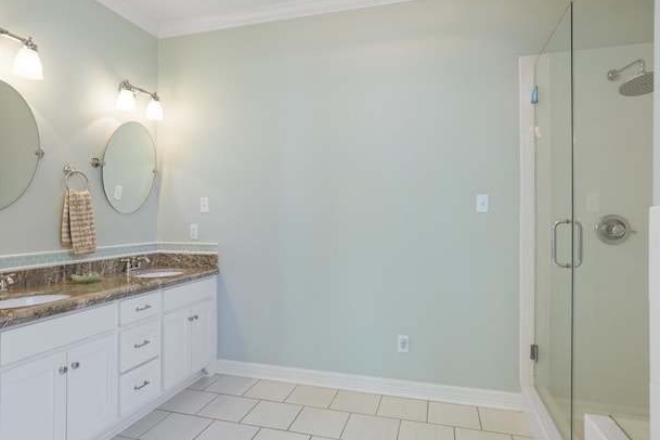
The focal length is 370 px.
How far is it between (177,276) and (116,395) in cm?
70

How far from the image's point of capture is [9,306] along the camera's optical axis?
1.79 m

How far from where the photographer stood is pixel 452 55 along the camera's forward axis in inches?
90.8

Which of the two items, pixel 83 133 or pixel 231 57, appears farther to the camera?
pixel 231 57

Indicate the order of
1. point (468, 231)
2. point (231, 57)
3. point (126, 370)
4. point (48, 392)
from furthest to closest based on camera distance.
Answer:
point (231, 57)
point (468, 231)
point (126, 370)
point (48, 392)

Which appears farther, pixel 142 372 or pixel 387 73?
pixel 387 73

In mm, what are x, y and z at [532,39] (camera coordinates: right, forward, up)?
(1194, 2202, 1063)

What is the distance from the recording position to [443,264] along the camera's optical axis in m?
2.33

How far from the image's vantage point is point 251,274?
105 inches

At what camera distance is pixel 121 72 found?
257 cm

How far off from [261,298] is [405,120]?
156cm

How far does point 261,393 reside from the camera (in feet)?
7.93

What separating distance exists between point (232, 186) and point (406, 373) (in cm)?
174

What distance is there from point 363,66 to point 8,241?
224 centimetres

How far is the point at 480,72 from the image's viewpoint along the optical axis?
2.26 metres

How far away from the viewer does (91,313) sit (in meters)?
1.74

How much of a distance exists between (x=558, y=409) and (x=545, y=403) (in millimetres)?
106

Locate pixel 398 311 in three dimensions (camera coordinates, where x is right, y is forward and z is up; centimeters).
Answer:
(44, 240, -59)

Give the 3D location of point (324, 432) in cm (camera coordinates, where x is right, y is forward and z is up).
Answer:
(-3, 198, -113)

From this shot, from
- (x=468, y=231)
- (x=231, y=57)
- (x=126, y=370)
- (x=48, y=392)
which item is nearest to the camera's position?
(x=48, y=392)

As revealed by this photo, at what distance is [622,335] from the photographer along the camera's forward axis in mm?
1892

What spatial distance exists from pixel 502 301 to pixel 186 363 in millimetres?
1998

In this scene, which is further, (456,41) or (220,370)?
(220,370)
